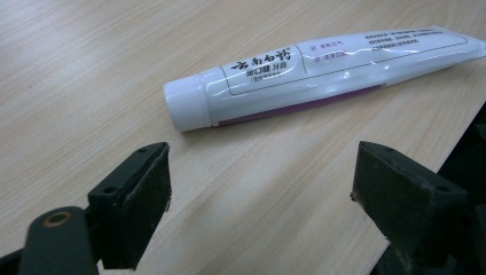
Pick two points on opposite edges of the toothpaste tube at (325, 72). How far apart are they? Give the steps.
Real span: about 3.2 cm
Endpoints: (318, 39), (331, 95)
Span in pixels = sqrt((331 - 318)^2 + (95 - 39)^2) = 57 px
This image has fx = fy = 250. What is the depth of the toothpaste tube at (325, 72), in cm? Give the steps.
Distance = focal length * real span / span in pixels = 250 * 3.2 / 57 = 14.0 cm
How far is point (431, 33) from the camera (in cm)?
15.3
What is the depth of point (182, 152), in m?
0.136
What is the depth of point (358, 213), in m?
0.123
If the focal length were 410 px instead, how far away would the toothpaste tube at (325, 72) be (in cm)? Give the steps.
Distance = focal length * real span / span in pixels = 410 * 3.2 / 57 = 23.0 cm
